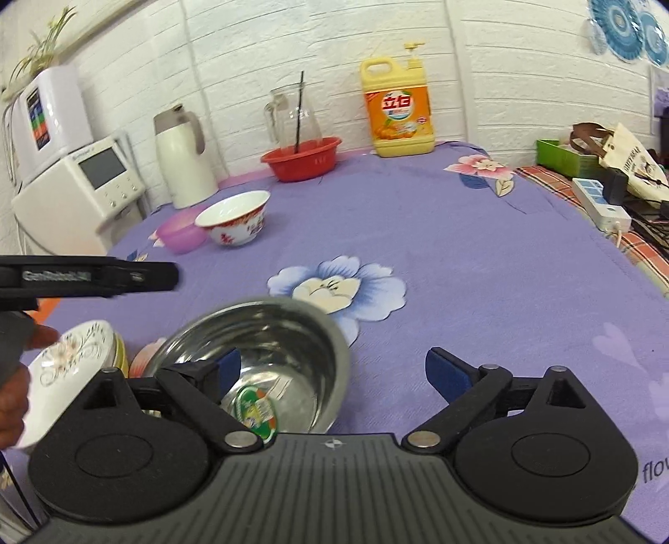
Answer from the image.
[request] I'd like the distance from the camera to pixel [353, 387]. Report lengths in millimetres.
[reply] Measured from the camera, pixel [353, 387] is 198 millimetres away.
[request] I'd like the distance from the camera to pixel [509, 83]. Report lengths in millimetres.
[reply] Measured from the camera, pixel [509, 83] is 631 millimetres away.
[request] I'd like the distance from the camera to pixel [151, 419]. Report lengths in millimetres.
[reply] Measured from the camera, pixel [151, 419] is 53 millimetres away.
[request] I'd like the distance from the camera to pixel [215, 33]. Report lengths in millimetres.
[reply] Measured from the camera, pixel [215, 33] is 588 millimetres away.
